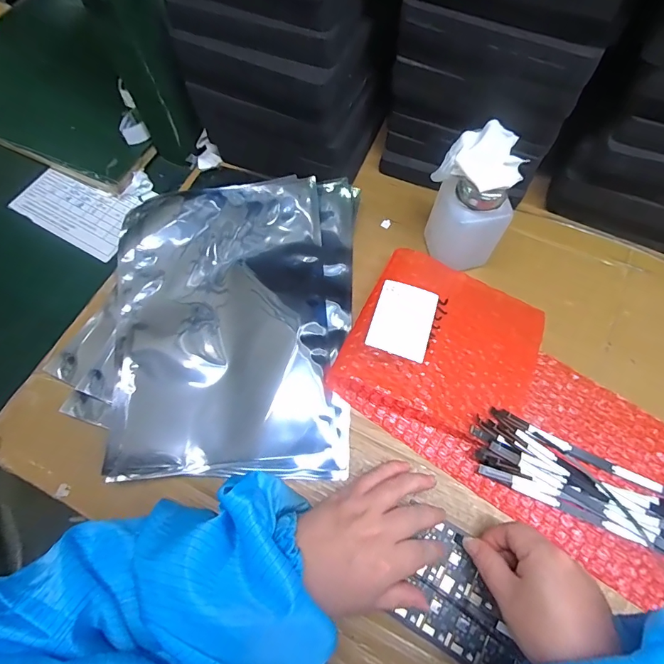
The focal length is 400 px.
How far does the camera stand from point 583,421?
0.349 metres

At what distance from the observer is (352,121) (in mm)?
409

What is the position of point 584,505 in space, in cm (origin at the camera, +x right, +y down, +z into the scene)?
(20.2, 13.9, 32.2)

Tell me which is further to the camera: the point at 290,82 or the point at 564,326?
the point at 564,326

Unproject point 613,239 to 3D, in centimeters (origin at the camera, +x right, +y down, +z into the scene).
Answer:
(29.0, -9.5, 41.6)

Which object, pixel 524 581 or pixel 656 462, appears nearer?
pixel 524 581

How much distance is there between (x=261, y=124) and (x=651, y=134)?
334mm

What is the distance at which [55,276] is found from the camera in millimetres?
717

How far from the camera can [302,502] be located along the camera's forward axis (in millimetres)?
317

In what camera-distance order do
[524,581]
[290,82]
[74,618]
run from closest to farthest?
[74,618], [524,581], [290,82]

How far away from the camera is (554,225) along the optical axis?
42.1 centimetres

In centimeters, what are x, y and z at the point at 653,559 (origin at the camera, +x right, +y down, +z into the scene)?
(24.4, 17.3, 30.7)

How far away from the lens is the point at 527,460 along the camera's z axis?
0.331m

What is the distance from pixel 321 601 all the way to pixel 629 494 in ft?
0.841

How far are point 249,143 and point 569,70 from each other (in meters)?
0.291

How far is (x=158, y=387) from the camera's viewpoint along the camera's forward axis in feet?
1.183

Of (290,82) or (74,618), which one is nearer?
(74,618)

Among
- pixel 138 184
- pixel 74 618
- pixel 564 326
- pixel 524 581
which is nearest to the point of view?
pixel 74 618

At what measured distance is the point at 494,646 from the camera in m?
0.291

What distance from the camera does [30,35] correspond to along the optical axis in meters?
0.558

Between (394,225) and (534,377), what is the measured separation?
20.5 centimetres

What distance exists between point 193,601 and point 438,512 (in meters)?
0.181

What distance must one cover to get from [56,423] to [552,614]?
1.337ft
